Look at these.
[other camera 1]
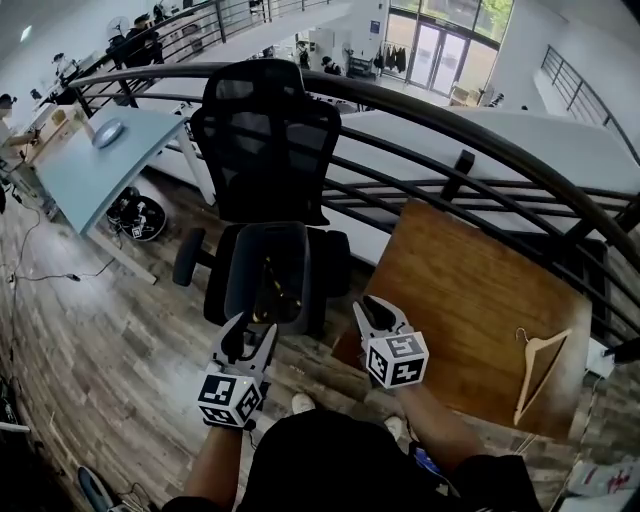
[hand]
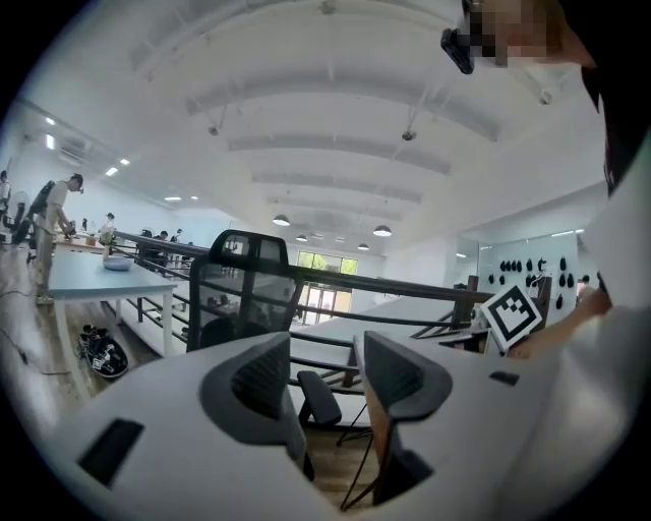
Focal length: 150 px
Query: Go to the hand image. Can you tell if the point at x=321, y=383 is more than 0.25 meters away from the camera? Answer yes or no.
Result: yes
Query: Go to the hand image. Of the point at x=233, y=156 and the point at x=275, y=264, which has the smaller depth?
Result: the point at x=275, y=264
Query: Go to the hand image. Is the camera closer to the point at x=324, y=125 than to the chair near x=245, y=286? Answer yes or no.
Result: no
